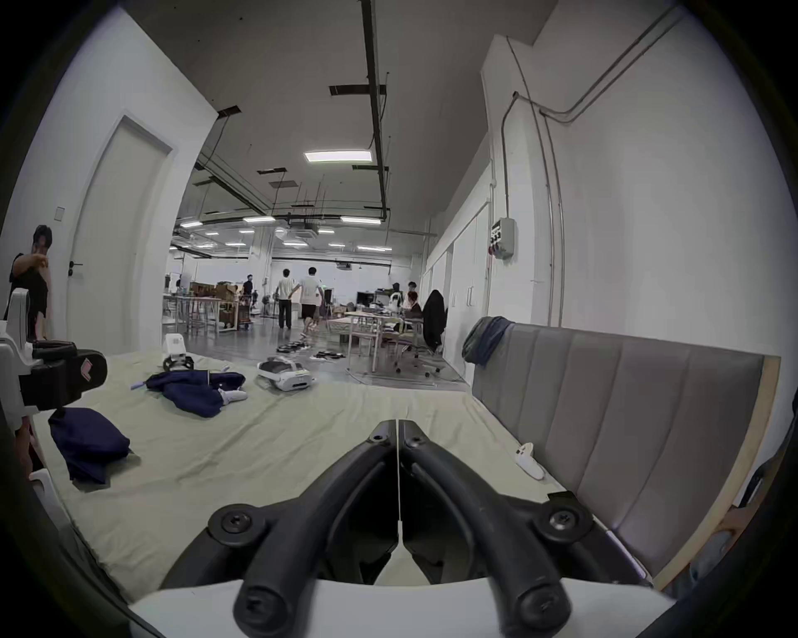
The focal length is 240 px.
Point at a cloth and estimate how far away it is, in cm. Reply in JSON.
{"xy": [486, 333], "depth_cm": 93.7}
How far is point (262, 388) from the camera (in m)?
0.846
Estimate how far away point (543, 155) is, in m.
1.642
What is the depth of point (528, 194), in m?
1.742
